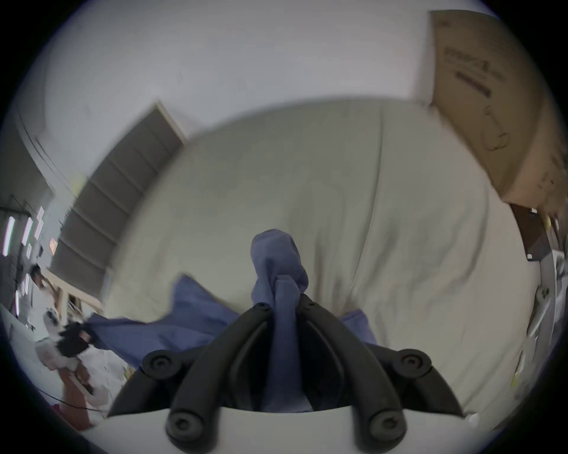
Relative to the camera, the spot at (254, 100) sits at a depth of 69.9 centimetres.
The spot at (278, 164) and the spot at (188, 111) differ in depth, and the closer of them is the spot at (278, 164).
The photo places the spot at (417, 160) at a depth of 27.9 centimetres.
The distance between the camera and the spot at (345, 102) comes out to 48.9 centimetres.
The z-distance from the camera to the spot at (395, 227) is 23.5 centimetres.
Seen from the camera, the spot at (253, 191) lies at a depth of 37.1 centimetres.
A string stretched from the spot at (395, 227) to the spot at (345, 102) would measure 53.4 centimetres.
